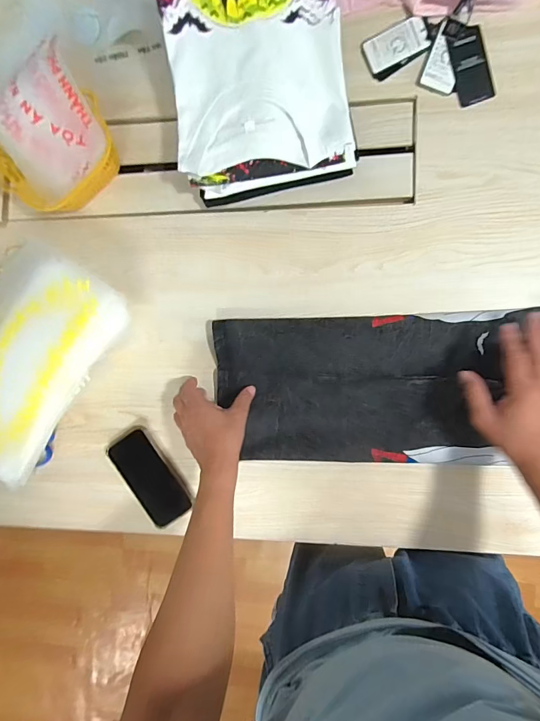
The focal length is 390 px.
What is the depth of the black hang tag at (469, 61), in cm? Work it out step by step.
Edge pixels: (464, 26), (481, 102)
True span ~ 11.0 cm
Apparent span = sqrt((481 - 464)**2 + (102 - 26)**2) = 78 px
Depth = focal length * true span / apparent span = 390 * 11.0 / 78 = 55.0 cm
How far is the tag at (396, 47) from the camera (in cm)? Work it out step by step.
Edge pixels: (366, 63), (428, 30)
True span ~ 10.1 cm
Apparent span = sqrt((428 - 366)**2 + (63 - 30)**2) = 70 px
Depth = focal length * true span / apparent span = 390 * 10.1 / 70 = 56.3 cm
